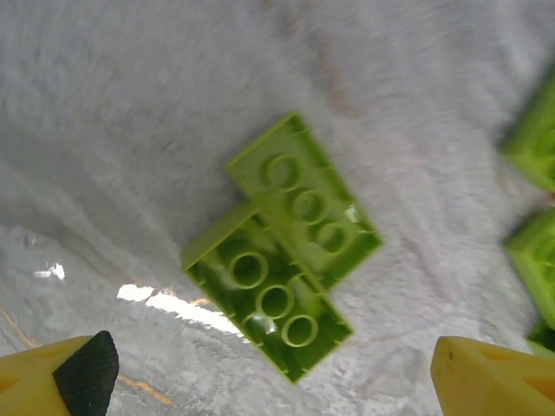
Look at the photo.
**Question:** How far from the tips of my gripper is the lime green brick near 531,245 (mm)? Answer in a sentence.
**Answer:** From the fingertips, the distance to the lime green brick near 531,245 comes to 148 millimeters.

